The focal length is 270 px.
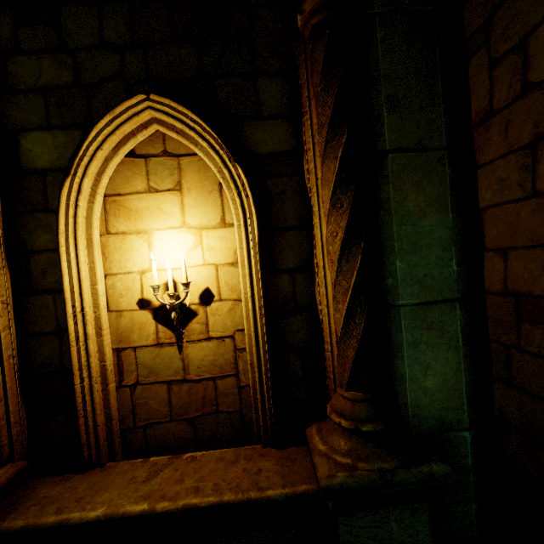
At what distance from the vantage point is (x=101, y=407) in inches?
121

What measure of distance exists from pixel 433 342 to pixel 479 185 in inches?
56.0

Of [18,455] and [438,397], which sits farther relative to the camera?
[18,455]

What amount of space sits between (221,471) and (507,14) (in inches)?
178

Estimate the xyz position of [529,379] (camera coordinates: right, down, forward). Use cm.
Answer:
(192, 80, 203)

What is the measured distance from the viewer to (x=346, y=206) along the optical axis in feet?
8.62

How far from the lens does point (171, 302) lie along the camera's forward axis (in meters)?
3.01

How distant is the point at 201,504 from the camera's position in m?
2.41

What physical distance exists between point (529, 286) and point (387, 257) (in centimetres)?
99

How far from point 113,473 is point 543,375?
3979 millimetres

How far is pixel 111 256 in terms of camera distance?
10.4 ft

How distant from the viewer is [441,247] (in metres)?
2.50

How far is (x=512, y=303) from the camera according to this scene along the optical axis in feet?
6.92

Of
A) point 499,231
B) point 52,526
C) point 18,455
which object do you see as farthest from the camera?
point 18,455

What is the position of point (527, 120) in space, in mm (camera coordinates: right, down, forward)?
(1753, -1042, 1867)

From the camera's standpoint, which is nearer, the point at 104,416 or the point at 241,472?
the point at 241,472

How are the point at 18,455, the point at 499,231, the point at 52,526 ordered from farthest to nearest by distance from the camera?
the point at 18,455 > the point at 52,526 > the point at 499,231

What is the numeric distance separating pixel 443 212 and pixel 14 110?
4.49 m

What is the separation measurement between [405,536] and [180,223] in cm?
378

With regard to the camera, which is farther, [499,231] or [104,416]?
[104,416]

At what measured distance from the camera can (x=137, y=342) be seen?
10.5 ft

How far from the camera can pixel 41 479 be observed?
2883mm

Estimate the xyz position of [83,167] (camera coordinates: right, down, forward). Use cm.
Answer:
(-203, -113, 294)
